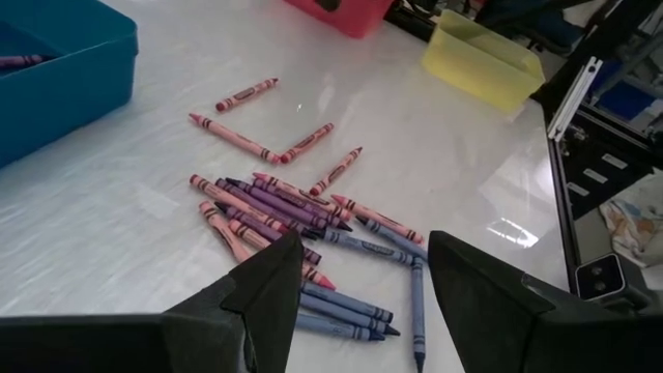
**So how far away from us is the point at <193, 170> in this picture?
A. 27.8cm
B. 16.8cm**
A. 27.8cm

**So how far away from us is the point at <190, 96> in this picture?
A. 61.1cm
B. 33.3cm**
B. 33.3cm

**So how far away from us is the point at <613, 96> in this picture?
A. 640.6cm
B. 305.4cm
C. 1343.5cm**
B. 305.4cm

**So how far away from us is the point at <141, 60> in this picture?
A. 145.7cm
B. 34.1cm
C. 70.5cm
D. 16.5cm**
B. 34.1cm

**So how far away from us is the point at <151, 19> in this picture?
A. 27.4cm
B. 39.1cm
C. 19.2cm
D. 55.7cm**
B. 39.1cm

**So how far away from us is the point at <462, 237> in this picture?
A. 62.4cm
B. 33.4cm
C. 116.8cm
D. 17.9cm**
B. 33.4cm

